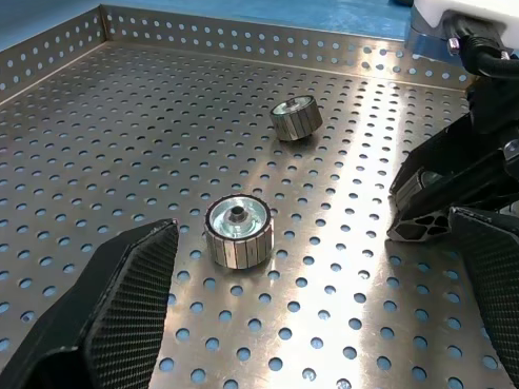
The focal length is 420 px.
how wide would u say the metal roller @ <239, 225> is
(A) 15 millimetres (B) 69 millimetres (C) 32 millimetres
C
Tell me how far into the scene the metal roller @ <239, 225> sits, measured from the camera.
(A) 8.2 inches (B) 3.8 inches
A
